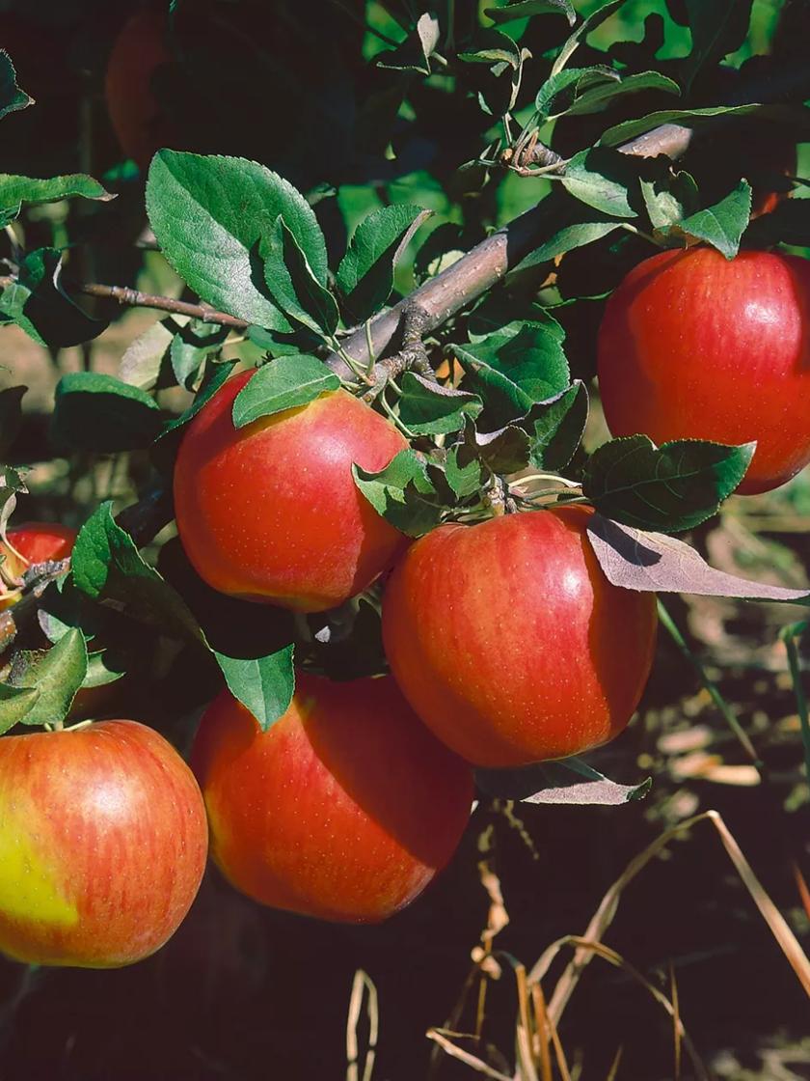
Q1. In this image, is the ripe red apple near (x=332, y=800) narrower than 3 cm? (yes/no)
A1. No.

Q2. Does a 2 cm opening suffice to grasp the green leaf near (x=228, y=228) across its width? (yes/no)
A2. No.

Q3. In this image, is the brown branch near (x=485, y=263) narrower than 2.7 cm? (yes/no)
A3. Yes.

